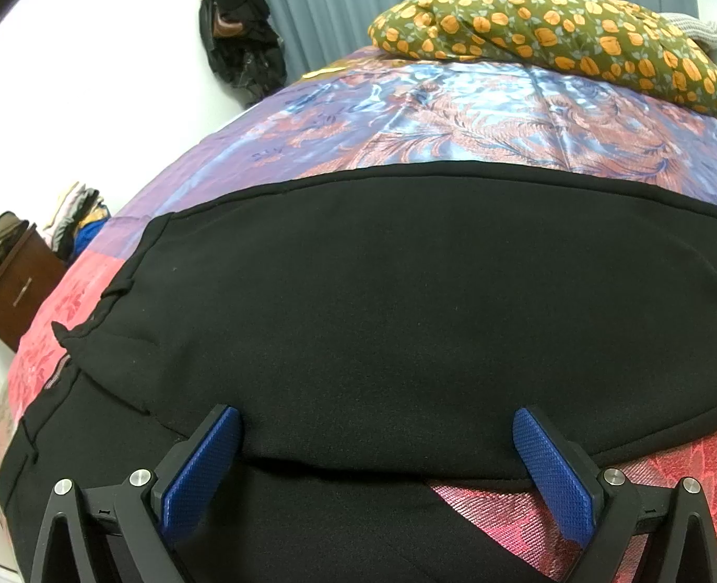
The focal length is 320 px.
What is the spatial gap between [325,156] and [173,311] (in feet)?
0.672

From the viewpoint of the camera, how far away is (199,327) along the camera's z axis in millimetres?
141

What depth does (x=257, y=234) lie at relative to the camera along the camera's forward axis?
197mm

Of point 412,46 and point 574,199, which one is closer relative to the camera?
point 574,199

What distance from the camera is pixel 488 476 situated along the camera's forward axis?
3.16 inches

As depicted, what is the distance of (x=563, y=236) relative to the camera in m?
0.143

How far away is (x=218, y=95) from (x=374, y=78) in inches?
73.99

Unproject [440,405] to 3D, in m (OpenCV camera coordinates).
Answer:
(0.026, 0.037, 0.097)

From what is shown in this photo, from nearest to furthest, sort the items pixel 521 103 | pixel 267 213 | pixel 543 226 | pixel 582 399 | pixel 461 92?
pixel 582 399 → pixel 543 226 → pixel 267 213 → pixel 521 103 → pixel 461 92

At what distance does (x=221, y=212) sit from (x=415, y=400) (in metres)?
0.227

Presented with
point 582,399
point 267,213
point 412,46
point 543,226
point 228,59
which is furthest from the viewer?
point 228,59

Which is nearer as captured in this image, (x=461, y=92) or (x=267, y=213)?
(x=267, y=213)

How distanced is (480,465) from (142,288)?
23.3 cm

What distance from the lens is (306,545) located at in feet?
0.237

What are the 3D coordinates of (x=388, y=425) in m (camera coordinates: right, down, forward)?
(0.009, 0.042, 0.094)

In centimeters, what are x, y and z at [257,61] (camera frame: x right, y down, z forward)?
(-67.8, -151.0, 163.3)

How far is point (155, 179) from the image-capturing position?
18.03 inches

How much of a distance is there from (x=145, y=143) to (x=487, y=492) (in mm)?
2096

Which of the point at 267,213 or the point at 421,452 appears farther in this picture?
the point at 267,213

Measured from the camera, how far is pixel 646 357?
8.6 cm

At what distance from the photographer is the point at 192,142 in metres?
1.750

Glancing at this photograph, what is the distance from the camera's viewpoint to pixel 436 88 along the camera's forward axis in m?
0.409

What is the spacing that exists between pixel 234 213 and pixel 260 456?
0.195 meters
